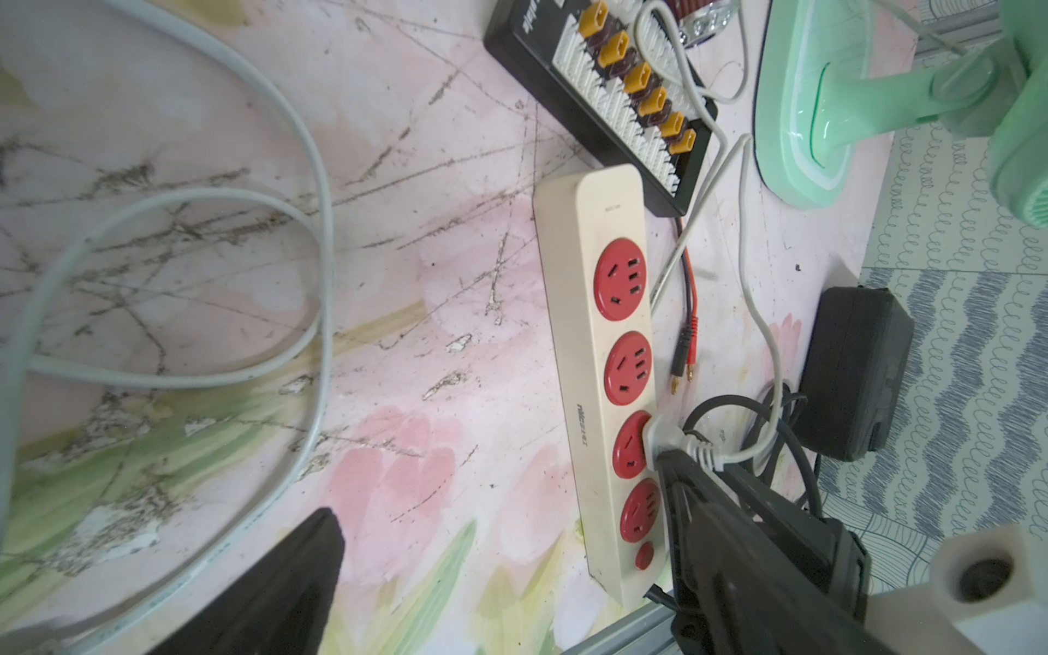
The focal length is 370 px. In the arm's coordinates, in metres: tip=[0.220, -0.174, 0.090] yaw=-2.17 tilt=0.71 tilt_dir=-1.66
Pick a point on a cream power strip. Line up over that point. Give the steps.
Cream power strip: pixel (590, 317)
Spot straight below the gripper: (408, 424)
Gap right in the image ≈ 0.077 m
Gap up in the image ≈ 0.039 m
Image right, in the arm's axes = (cos(yaw), sin(yaw)) = (cos(-2.17), sin(-2.17)) = (-0.564, -0.826)
Image up, in the arm's axes = (-sin(yaw), cos(yaw)) = (0.826, -0.564)
Move = gap right · image right + gap up · image up = 0.077 · (-0.564, -0.826) + 0.039 · (0.826, -0.564) = (-0.011, -0.086) m
New position = tip + move = (0.220, -0.174) + (-0.011, -0.086) = (0.209, -0.260) m
Length of the move = √((-0.011)² + (-0.086)²) = 0.087 m
Lined up to begin with (within 0.02 m)? 0.087 ≥ 0.02, so no
